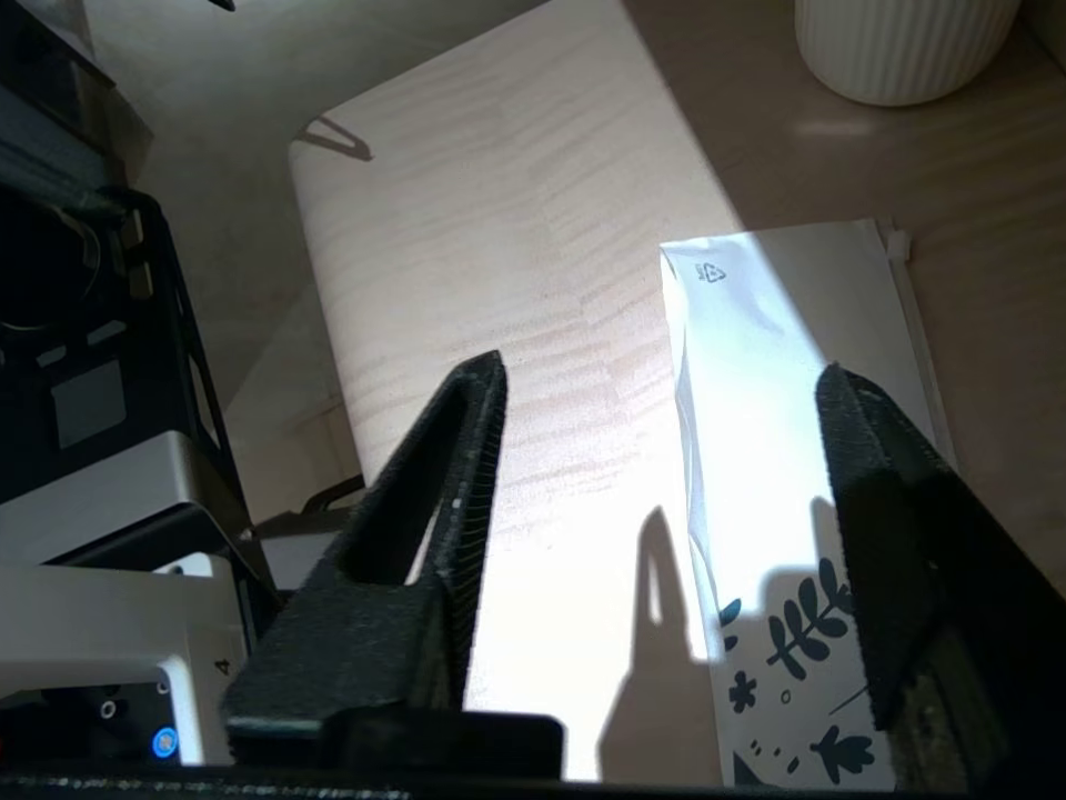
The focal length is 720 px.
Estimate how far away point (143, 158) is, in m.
1.606
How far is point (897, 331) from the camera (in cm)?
28.1
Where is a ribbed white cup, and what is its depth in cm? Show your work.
Location: (894, 51)
Opposite edges: (801, 52), (995, 52)
Size in the image = 995 - 801 = 194 px
True size ≈ 7.8 cm
Distance from the camera = focal length · true size / size in the image = 720 · 7.8 / 194 = 28.9 cm
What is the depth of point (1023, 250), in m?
0.280
